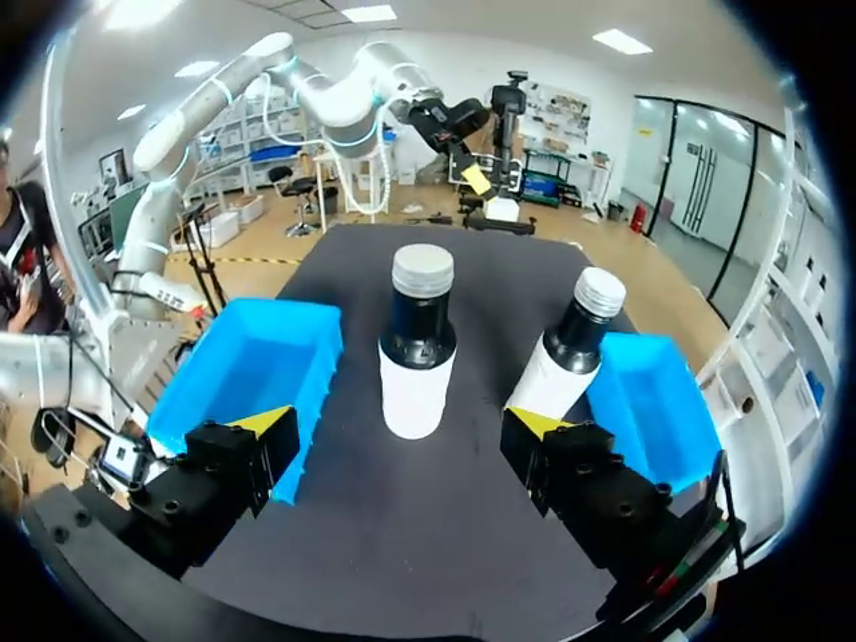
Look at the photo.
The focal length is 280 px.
**Question:** Suppose the camera were aimed squarely at the cap at (423, 268). Which way, right or left, should it pan to center the bottle at (563, 367)?
(A) left (B) right
**Answer:** (B)

**Question:** To shift a zoomed-in viewing window from the cap at (423, 268) over to the bottle at (563, 367), would the window move left or right?
(A) left (B) right
**Answer:** (B)

